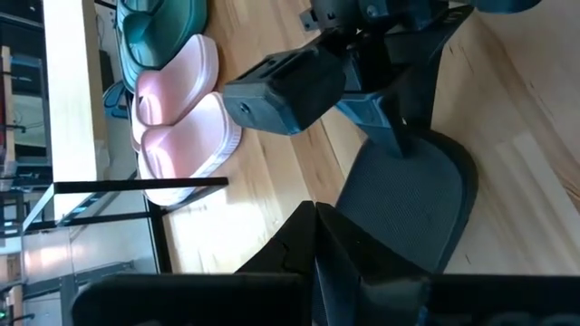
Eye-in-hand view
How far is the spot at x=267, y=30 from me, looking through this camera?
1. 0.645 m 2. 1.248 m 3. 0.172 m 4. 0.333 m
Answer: 4
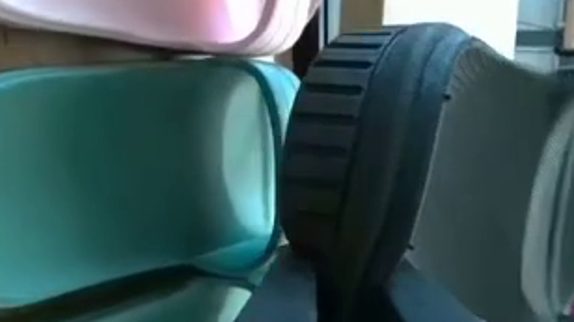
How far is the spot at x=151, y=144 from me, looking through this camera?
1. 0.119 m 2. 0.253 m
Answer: 2
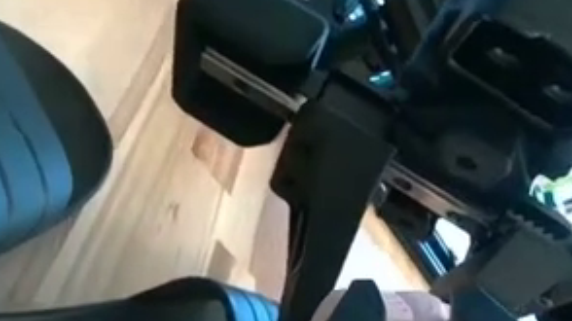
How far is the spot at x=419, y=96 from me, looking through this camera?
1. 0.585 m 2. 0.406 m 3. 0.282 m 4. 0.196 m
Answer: 4
